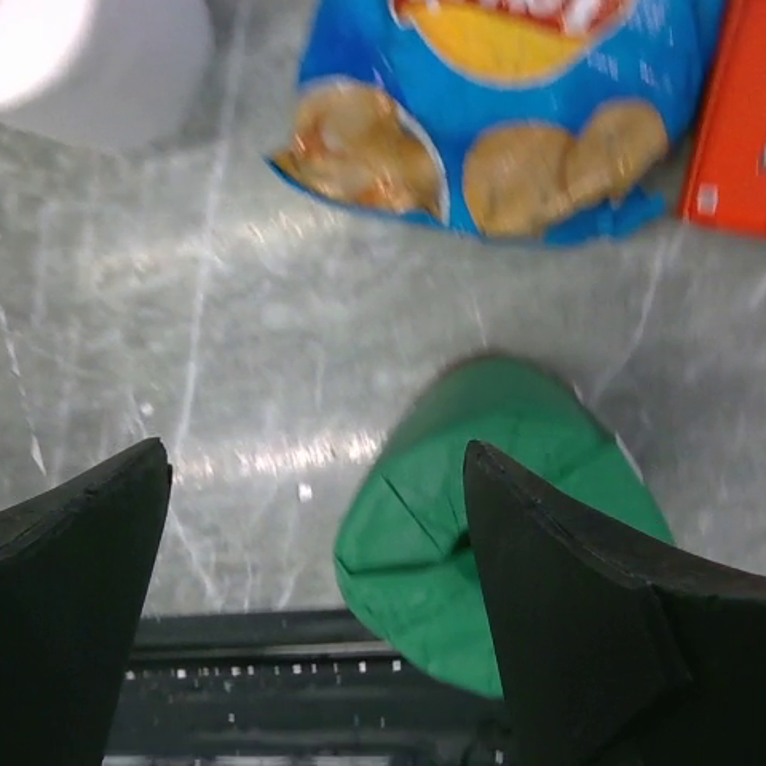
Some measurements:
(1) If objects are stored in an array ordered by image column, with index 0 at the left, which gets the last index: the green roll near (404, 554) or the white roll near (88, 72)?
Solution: the green roll
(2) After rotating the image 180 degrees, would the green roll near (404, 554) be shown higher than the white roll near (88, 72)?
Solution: yes
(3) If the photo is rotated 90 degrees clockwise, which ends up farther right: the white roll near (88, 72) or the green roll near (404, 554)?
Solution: the white roll
